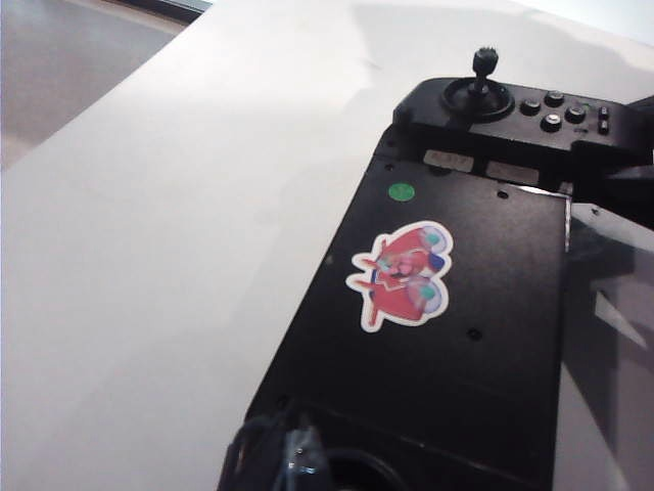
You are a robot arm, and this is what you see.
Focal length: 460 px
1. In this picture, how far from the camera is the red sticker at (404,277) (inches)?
6.2 in
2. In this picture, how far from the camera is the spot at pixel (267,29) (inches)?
11.7 in
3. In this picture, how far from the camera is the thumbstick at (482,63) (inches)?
7.3 in
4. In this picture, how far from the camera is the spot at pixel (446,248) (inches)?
6.6 in
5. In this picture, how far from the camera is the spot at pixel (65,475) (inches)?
5.3 in
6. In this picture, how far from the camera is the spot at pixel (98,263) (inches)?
7.0 in
